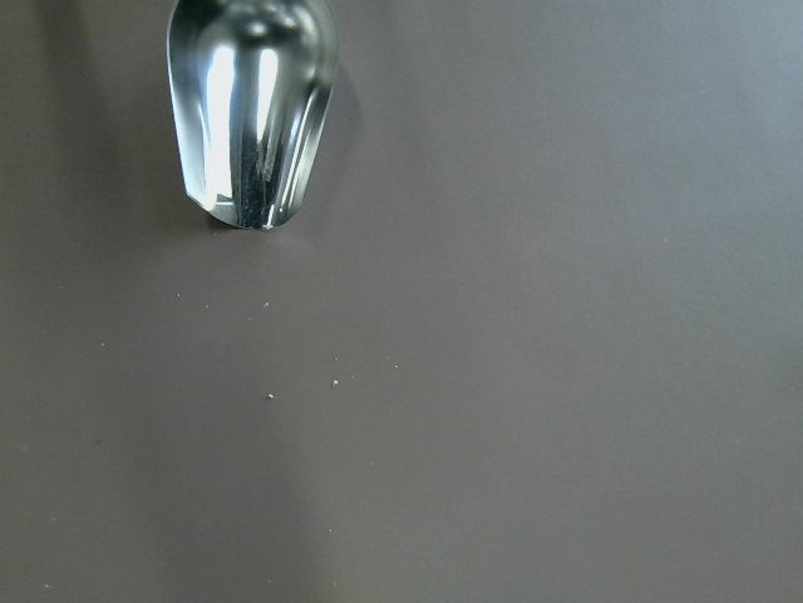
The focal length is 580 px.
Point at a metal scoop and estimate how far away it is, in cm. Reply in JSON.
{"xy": [252, 63], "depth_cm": 33.9}
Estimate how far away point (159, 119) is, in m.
0.363
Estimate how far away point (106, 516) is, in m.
0.346
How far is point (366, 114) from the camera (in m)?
0.365
